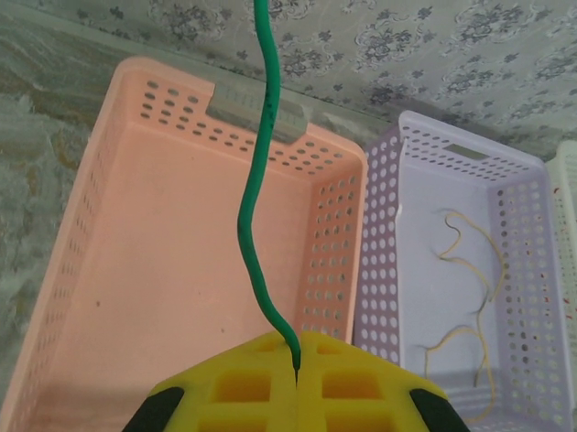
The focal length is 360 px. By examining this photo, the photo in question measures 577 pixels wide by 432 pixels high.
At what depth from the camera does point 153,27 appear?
1.076 ft

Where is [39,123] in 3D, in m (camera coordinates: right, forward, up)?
(-0.199, 0.286, 0.074)

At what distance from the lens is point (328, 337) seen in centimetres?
8.5

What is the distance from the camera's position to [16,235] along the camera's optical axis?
265 mm

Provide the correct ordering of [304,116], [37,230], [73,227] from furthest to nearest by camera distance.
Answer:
[304,116]
[37,230]
[73,227]

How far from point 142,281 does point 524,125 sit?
1.656ft

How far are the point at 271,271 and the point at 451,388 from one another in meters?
0.272

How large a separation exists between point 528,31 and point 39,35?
420mm

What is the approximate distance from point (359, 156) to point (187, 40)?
199 millimetres

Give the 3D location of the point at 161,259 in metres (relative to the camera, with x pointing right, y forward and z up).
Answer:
(-0.107, 0.304, -0.037)

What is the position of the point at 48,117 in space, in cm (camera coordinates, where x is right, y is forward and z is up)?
(-19.4, 28.9, 8.0)

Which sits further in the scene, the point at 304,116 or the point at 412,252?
the point at 412,252

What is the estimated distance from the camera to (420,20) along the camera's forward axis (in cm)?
30.7

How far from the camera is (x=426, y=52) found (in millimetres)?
347

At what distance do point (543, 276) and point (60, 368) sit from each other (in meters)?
0.516

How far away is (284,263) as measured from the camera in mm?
353

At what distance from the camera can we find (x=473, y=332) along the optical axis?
456 mm

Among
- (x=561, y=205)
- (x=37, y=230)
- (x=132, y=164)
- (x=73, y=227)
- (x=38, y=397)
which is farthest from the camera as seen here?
(x=561, y=205)

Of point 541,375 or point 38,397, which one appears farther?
point 541,375

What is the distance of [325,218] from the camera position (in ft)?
1.139

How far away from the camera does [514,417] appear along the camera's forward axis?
436 millimetres

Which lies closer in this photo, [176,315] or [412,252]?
[176,315]

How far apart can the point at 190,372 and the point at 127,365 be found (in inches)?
9.87
